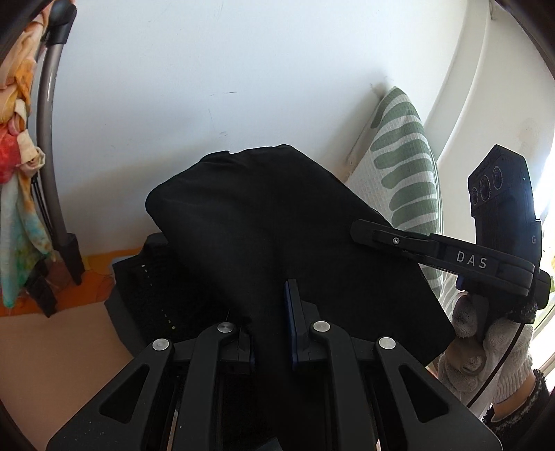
Between the white wall at (208, 69) and pixel (345, 61), the one closer to the camera is the white wall at (208, 69).
The camera is separated from pixel (419, 90) by 0.45 m.
The camera is separated from the green-striped curtain at (406, 167) by 0.36 m.
From the viewpoint of this photo, pixel (292, 102) is 0.28 m away.
Of the two, pixel (351, 202) and pixel (280, 168), the one nearest the camera is pixel (351, 202).
A straight line from the white wall at (208, 69) to the green-striped curtain at (406, 167) would be 0.40 m long.
